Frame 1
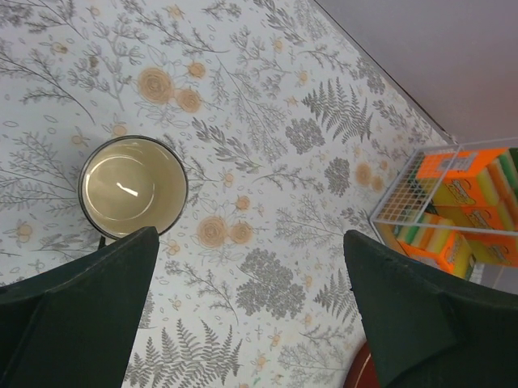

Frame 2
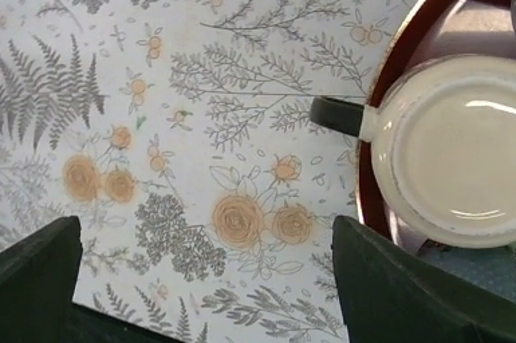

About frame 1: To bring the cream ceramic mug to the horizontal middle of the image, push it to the right.
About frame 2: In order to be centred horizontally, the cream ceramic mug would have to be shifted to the left.
